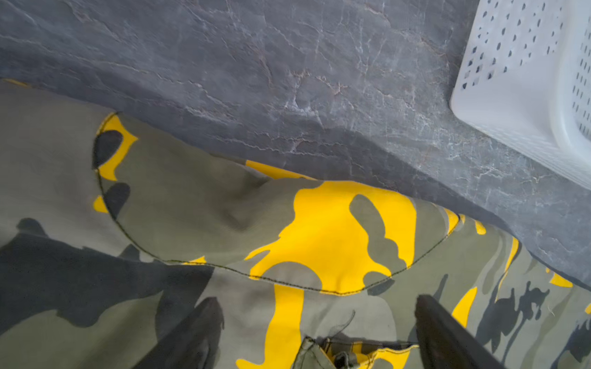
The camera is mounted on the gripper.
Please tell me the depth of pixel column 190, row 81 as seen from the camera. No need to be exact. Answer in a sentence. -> As far as I can tell, pixel column 190, row 81 is 16 centimeters from the camera.
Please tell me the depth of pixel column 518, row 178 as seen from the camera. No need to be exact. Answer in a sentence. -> As far as I can tell, pixel column 518, row 178 is 26 centimeters from the camera.
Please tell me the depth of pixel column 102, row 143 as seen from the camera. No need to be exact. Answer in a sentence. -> As far as I can tell, pixel column 102, row 143 is 12 centimeters from the camera.
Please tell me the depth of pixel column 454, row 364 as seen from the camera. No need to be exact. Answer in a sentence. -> As far as I can tell, pixel column 454, row 364 is 7 centimeters from the camera.
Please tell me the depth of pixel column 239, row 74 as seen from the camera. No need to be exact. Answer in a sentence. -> As far as I can tell, pixel column 239, row 74 is 17 centimeters from the camera.
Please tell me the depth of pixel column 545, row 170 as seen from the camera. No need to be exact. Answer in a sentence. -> As far as I can tell, pixel column 545, row 170 is 28 centimeters from the camera.
